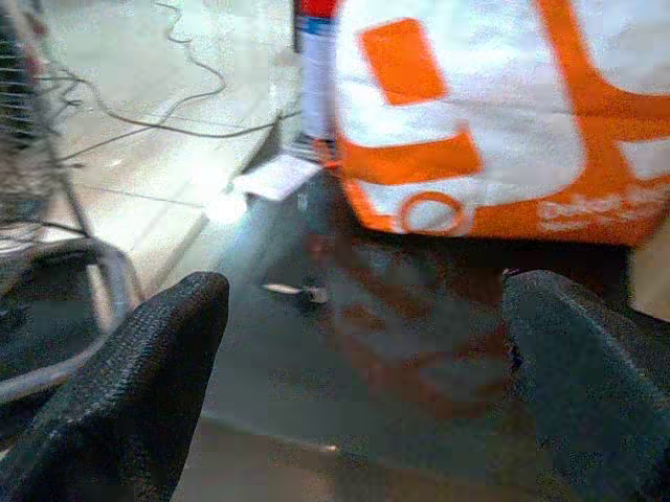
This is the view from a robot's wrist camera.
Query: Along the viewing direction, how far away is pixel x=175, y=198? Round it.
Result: about 126 centimetres
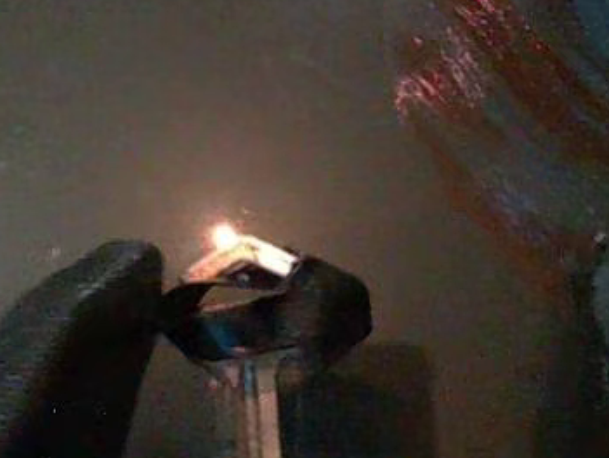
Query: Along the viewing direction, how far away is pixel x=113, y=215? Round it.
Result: about 15 centimetres
